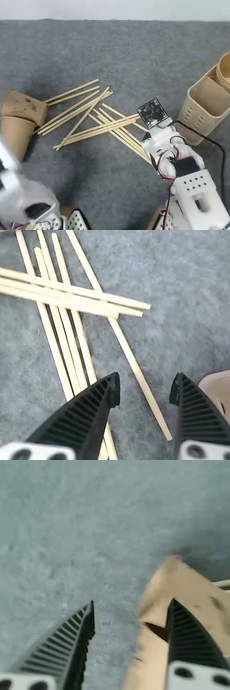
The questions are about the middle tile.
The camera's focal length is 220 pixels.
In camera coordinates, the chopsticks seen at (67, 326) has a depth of 17.5 cm.
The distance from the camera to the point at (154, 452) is 16.2 cm.
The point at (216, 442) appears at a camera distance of 7.6 cm.
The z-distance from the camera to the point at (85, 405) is 10.2 cm.
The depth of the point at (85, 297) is 18.3 cm.
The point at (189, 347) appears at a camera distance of 18.3 cm.
